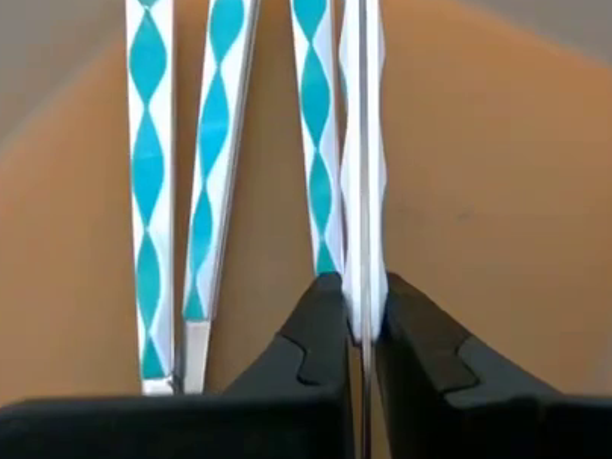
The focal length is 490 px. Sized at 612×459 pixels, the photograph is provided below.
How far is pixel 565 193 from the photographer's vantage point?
13.5 centimetres

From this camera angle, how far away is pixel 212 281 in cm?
12.4

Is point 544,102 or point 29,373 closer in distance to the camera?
point 29,373

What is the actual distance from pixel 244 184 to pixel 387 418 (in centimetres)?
7.2

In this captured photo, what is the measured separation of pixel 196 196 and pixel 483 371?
0.09m

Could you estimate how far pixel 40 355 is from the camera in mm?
125

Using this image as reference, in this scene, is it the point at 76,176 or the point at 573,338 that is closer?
the point at 573,338

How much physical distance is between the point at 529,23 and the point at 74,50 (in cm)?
14.8

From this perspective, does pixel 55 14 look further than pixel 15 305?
Yes

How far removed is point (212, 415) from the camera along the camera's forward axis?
0.04 meters

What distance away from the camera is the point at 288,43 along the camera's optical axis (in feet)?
0.49

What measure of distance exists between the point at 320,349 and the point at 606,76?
0.13m

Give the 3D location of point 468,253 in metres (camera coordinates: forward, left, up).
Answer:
(0.131, -0.043, -0.006)

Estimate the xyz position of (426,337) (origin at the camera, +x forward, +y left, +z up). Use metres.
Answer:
(0.073, -0.018, -0.016)

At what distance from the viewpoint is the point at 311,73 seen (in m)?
0.14

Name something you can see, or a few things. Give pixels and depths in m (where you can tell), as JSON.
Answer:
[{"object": "patterned handles", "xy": [149, 174], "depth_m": 0.133}, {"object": "silver utensil", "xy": [359, 128]}]

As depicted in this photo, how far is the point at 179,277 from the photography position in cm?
12.7

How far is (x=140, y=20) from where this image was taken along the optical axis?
0.15 metres
